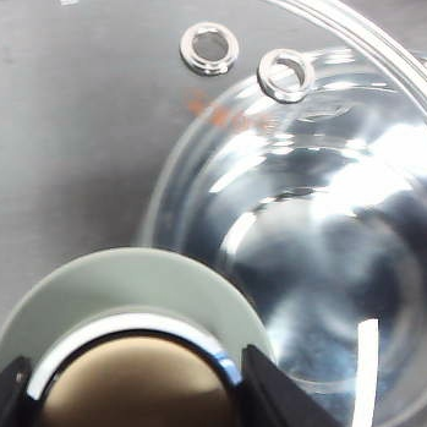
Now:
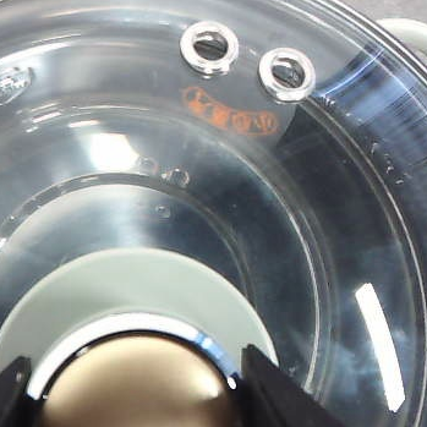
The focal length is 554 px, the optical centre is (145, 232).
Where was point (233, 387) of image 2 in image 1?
moved
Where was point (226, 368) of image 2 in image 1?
moved
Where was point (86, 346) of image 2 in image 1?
moved
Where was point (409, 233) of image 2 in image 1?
out of view
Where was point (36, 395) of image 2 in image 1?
moved
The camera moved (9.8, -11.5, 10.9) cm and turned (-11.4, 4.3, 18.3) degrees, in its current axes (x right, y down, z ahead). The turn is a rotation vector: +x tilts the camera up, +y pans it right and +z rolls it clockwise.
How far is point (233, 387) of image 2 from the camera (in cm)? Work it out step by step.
Match in image 1: it moved, so can't triangulate
Estimated depth ≈ 10.8 cm
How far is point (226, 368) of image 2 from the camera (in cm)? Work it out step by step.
Match in image 1: it moved, so can't triangulate
Estimated depth ≈ 10.8 cm
